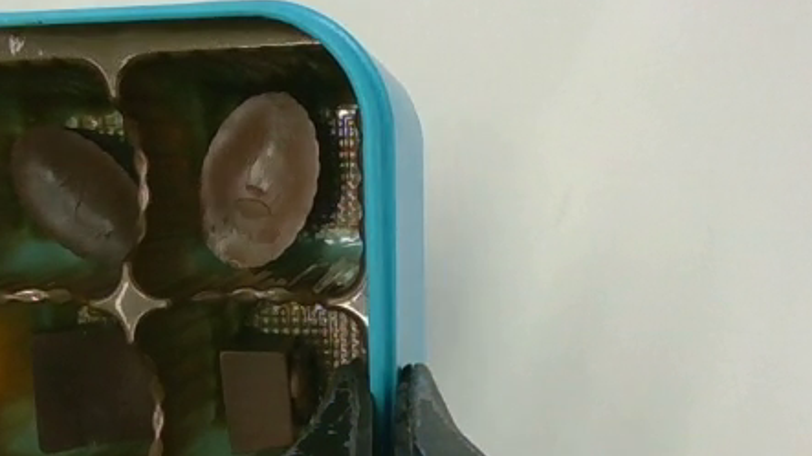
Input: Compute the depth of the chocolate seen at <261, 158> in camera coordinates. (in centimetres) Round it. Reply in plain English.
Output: Looking through the camera, the chocolate seen at <261, 158> is about 16 cm away.
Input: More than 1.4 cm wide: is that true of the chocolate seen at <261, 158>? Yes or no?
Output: yes
